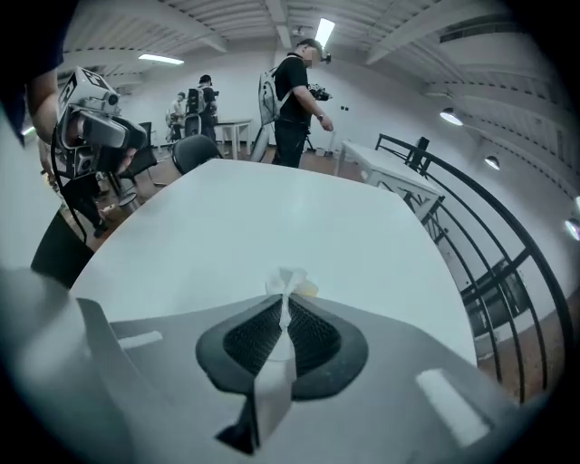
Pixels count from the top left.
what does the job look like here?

people with backpacks using hand-held grippers, maybe collecting data

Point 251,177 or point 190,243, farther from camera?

Point 251,177

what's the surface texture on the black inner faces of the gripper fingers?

They have a fine ribbed or grid-like texture.

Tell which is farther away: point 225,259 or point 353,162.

Point 353,162

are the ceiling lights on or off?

on

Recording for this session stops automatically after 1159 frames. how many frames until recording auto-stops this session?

1159 frames

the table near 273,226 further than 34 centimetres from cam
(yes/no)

No

